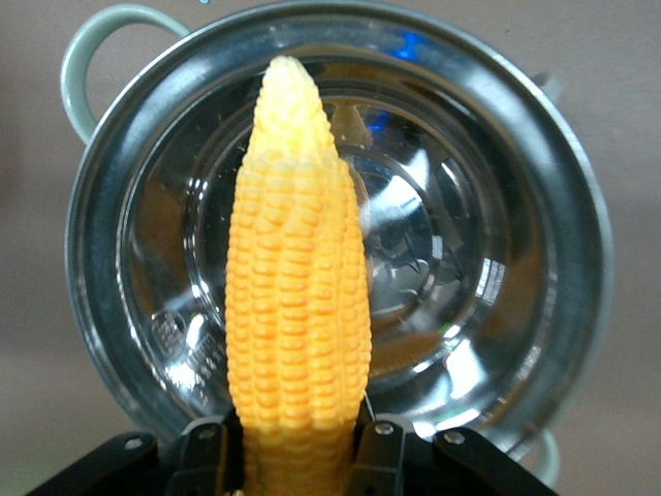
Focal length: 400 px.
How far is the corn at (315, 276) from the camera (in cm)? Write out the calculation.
True size: about 4.3 cm
Endpoints: (225, 276), (366, 276)
Size in pixels = 366 - 225 = 141 px
Depth = focal length * true size / size in pixels = 400 * 4.3 / 141 = 12.2 cm
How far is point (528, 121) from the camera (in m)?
0.148
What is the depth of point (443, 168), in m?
0.212
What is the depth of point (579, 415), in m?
0.313
